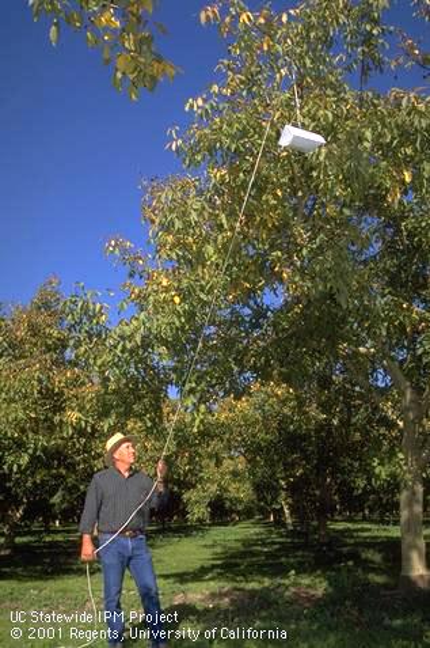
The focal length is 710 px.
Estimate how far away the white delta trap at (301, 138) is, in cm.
591.0
